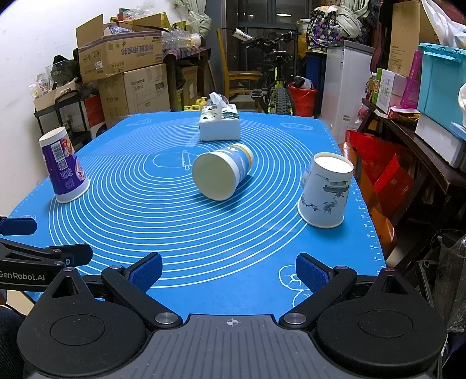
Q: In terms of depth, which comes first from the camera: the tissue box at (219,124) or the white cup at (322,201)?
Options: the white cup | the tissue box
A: the white cup
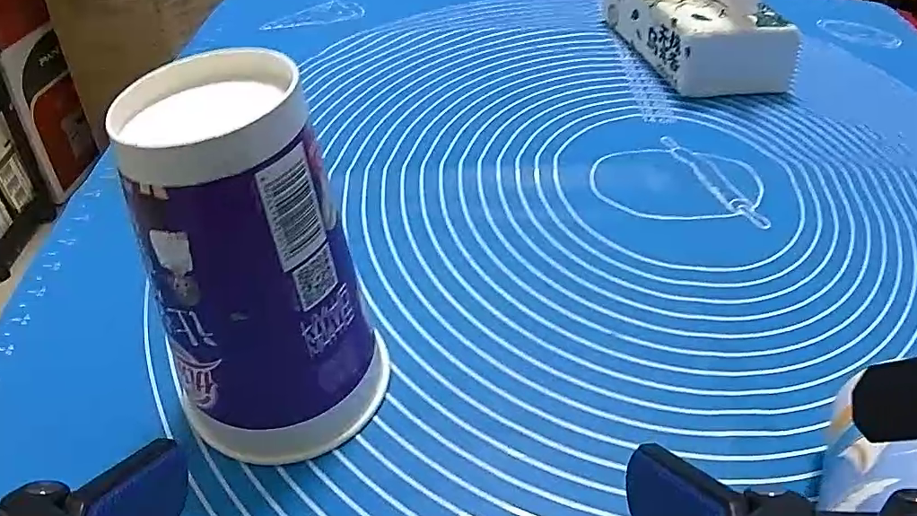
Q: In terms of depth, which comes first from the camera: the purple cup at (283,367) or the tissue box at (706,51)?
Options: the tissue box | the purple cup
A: the purple cup
